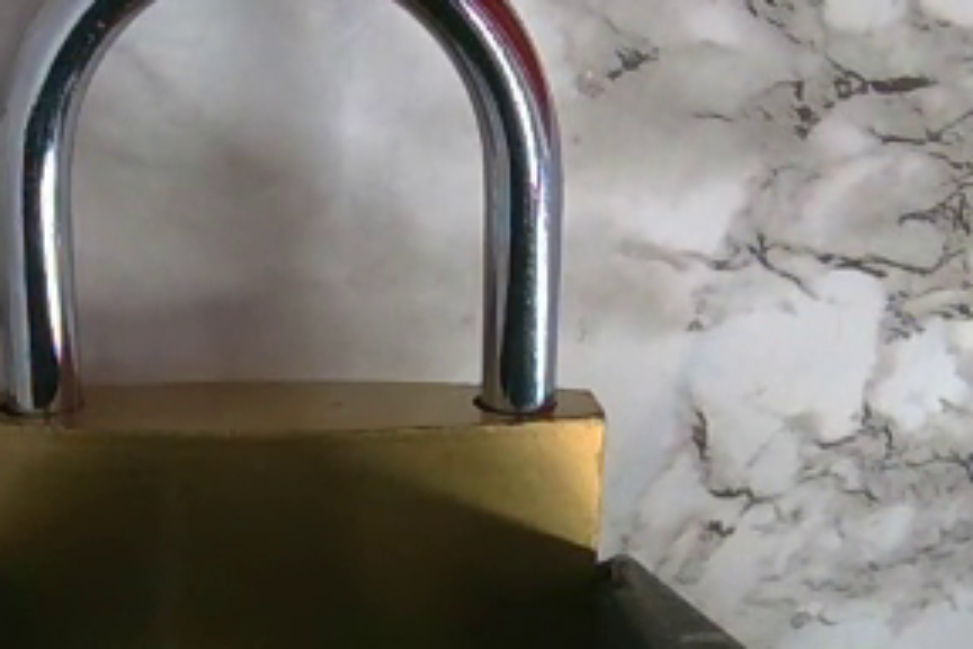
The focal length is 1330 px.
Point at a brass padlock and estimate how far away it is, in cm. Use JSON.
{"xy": [285, 610], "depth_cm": 13.3}
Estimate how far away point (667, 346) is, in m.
0.193
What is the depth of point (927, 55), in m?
0.193
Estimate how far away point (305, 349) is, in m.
0.162
